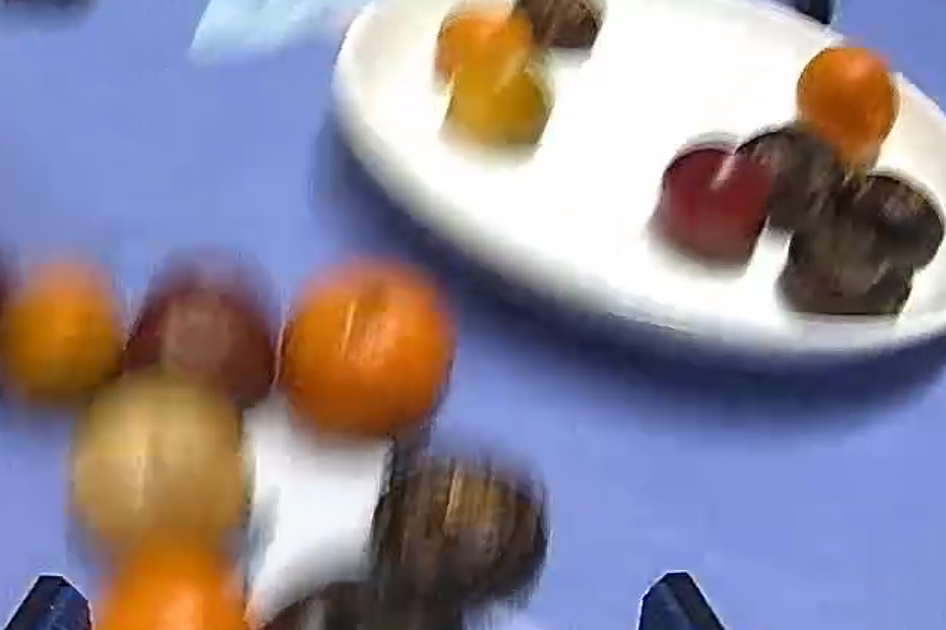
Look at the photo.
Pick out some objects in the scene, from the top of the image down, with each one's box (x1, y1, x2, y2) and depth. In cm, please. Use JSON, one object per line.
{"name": "orange fruit", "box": [435, 4, 537, 81], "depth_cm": 33.5}
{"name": "orange fruit", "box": [796, 45, 898, 168], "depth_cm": 31.8}
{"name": "orange fruit", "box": [445, 51, 553, 148], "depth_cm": 30.8}
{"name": "dark brown round fruit", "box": [738, 126, 849, 231], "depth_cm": 28.8}
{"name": "dark red round fruit", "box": [654, 142, 772, 266], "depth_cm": 26.7}
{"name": "dark brown round fruit", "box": [843, 172, 946, 272], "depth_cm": 28.1}
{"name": "dark brown round fruit", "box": [781, 214, 912, 316], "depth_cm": 25.4}
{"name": "orange fruit", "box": [280, 262, 454, 438], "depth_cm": 21.8}
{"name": "dark red round fruit", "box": [124, 268, 277, 408], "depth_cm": 22.1}
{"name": "yellow round fruit", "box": [69, 372, 249, 554], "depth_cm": 18.9}
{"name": "dark brown round fruit", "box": [372, 456, 547, 608], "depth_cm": 19.5}

